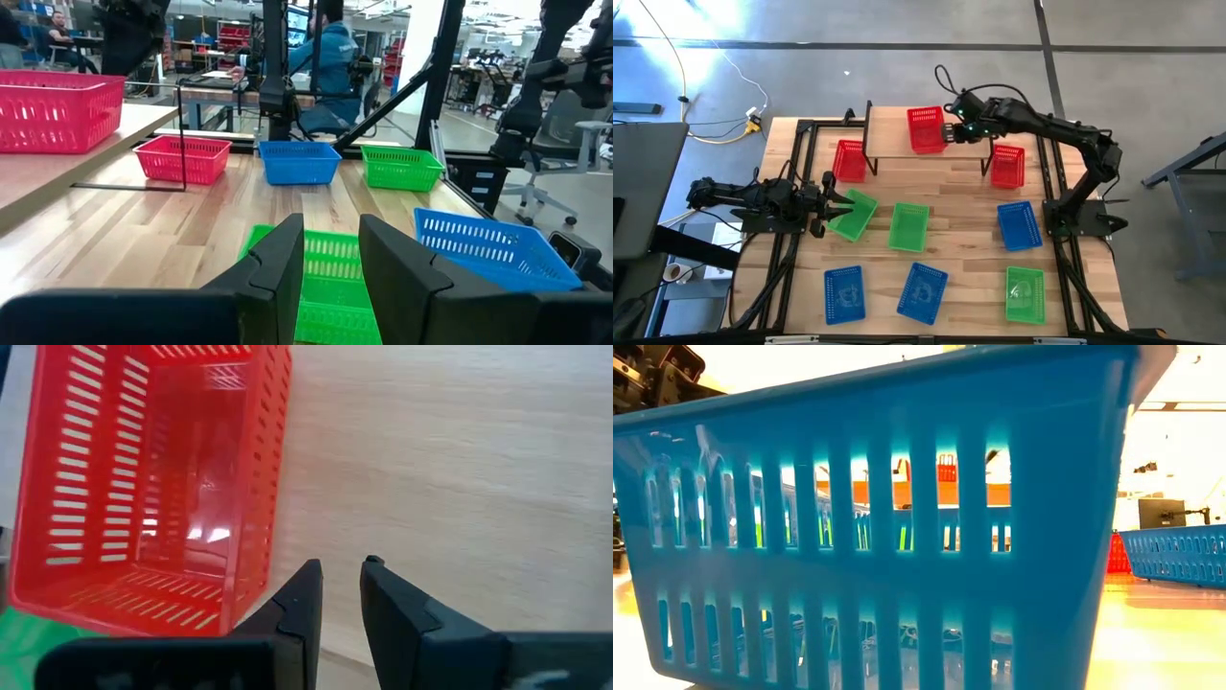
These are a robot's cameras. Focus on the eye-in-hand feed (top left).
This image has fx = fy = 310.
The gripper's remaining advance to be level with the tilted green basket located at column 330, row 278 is 0.21 m.
